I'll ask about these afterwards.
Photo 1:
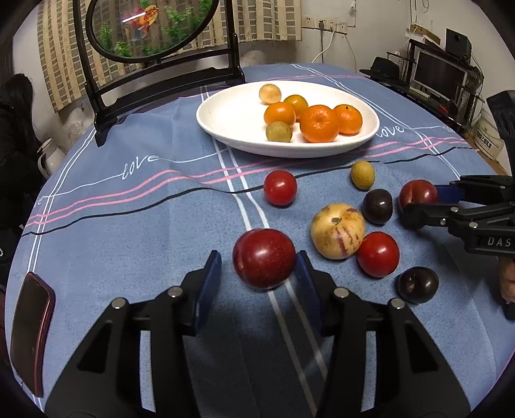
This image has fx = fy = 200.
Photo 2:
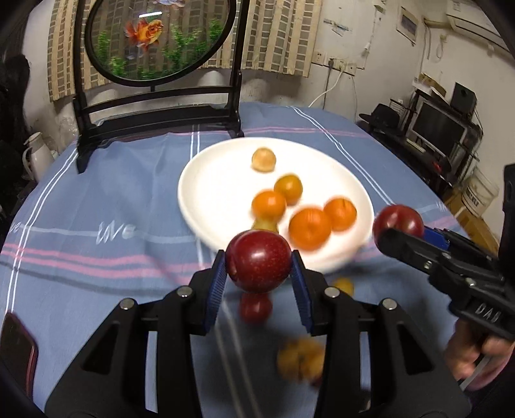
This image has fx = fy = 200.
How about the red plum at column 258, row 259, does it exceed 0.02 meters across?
Yes.
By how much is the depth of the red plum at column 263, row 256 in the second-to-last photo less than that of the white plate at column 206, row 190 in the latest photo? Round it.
0.15 meters.
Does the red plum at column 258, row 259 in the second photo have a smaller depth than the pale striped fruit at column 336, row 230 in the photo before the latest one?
Yes.
